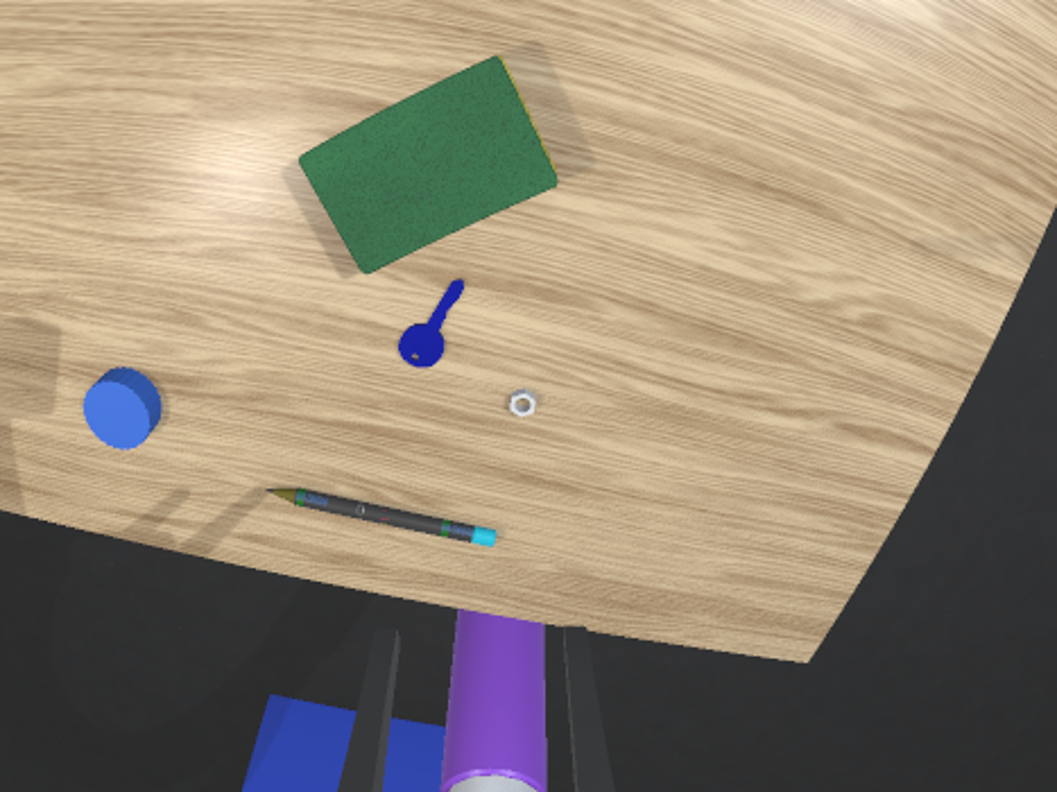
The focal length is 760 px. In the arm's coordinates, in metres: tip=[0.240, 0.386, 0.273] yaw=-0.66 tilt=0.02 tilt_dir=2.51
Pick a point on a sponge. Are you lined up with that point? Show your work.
Sponge: pixel (431, 166)
Spot straight below the gripper: (510, 277)
Error right in the picture: about -0.033 m
Error up in the picture: about 0.063 m
Picture right, in the arm's axes = (cos(yaw), sin(yaw)) = (cos(-0.66), sin(-0.66)) = (0.790, -0.613)
Picture up, in the arm's axes = (-sin(yaw), cos(yaw)) = (0.613, 0.790)
Move = error right * picture right + error up * picture up = -0.033 * (0.790, -0.613) + 0.063 * (0.613, 0.790) = (0.013, 0.070) m
Goal = tip + move = (0.240, 0.386) + (0.013, 0.070) = (0.253, 0.456) m
Length of the move = sqrt(0.013^2 + 0.070^2) = 0.071 m
Lined up (within 0.02 m)? 0.071 >= 0.02, so no
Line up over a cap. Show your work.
Cap: pixel (123, 408)
Spot straight below the gripper: (510, 277)
Error right in the picture: about -0.222 m
Error up in the picture: about -0.057 m
Picture right, in the arm's axes = (cos(yaw), sin(yaw)) = (cos(-0.66), sin(-0.66)) = (0.790, -0.613)
Picture up, in the arm's axes = (-sin(yaw), cos(yaw)) = (0.613, 0.790)
Move = error right * picture right + error up * picture up = -0.222 * (0.790, -0.613) + (-0.057) * (0.613, 0.790) = (-0.210, 0.091) m
Goal = tip + move = (0.240, 0.386) + (-0.210, 0.091) = (0.030, 0.477) m
Length of the move = sqrt((-0.210)^2 + 0.091^2) = 0.229 m
Lined up before the move (within 0.02 m)? 0.229 >= 0.02, so no
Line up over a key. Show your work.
Key: pixel (428, 333)
Spot straight below the gripper: (510, 277)
Error right in the picture: about -0.042 m
Error up in the picture: about -0.029 m
Picture right, in the arm's axes = (cos(yaw), sin(yaw)) = (cos(-0.66), sin(-0.66)) = (0.790, -0.613)
Picture up, in the arm's axes = (-sin(yaw), cos(yaw)) = (0.613, 0.790)
Move = error right * picture right + error up * picture up = -0.042 * (0.790, -0.613) + (-0.029) * (0.613, 0.790) = (-0.051, 0.003) m
Goal = tip + move = (0.240, 0.386) + (-0.051, 0.003) = (0.189, 0.389) m
Length of the move = sqrt((-0.051)^2 + 0.003^2) = 0.051 m
Lined up before the move (within 0.02 m)? 0.051 >= 0.02, so no
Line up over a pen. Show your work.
Pen: pixel (388, 517)
Spot straight below the gripper: (510, 277)
Error right in the picture: about -0.075 m
Error up in the picture: about -0.140 m
Picture right, in the arm's axes = (cos(yaw), sin(yaw)) = (cos(-0.66), sin(-0.66)) = (0.790, -0.613)
Picture up, in the arm's axes = (-sin(yaw), cos(yaw)) = (0.613, 0.790)
Move = error right * picture right + error up * picture up = -0.075 * (0.790, -0.613) + (-0.140) * (0.613, 0.790) = (-0.145, -0.065) m
Goal = tip + move = (0.240, 0.386) + (-0.145, -0.065) = (0.095, 0.321) m
Length of the move = sqrt((-0.145)^2 + (-0.065)^2) = 0.159 m
Lined up before the move (within 0.02 m)? 0.159 >= 0.02, so no
